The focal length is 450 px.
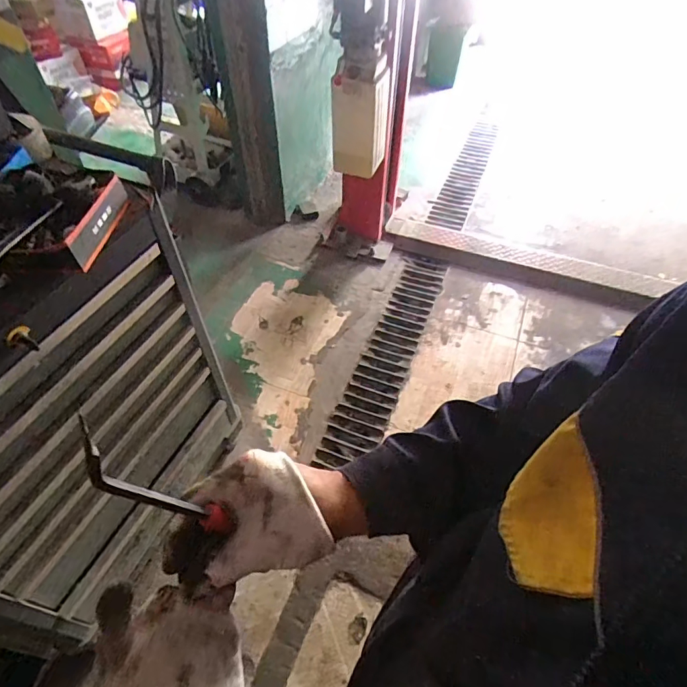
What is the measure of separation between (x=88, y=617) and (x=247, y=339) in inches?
46.77

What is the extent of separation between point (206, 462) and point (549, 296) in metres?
1.703

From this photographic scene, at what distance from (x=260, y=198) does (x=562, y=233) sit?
1.632m

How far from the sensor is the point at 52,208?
29.71 inches

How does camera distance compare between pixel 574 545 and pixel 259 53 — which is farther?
pixel 259 53

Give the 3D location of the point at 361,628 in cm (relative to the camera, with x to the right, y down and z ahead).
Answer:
(5.0, 82.0, 130.4)

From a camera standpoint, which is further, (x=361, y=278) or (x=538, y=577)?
(x=361, y=278)

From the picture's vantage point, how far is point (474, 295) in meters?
2.168

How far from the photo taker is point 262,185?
2.532m

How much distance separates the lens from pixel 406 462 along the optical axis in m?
0.364

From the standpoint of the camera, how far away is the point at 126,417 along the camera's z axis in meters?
1.034

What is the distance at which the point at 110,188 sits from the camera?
794 millimetres

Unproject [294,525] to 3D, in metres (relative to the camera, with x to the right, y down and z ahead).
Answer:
(-0.034, 0.128, 0.319)

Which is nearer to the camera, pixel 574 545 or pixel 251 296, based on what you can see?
pixel 574 545

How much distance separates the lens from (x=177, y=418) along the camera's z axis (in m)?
1.197

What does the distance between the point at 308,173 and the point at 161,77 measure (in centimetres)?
90.2

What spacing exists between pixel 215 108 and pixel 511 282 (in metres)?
1.901

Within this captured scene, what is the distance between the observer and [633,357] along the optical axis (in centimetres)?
23.5

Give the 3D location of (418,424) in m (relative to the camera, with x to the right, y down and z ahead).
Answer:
(0.287, 0.310, 1.734)

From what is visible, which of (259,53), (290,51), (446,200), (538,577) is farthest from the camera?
(446,200)

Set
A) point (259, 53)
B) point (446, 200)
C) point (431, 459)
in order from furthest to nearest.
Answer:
point (446, 200) > point (259, 53) > point (431, 459)

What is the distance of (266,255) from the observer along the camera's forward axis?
2.387m

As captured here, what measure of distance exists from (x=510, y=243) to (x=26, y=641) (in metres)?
2.365
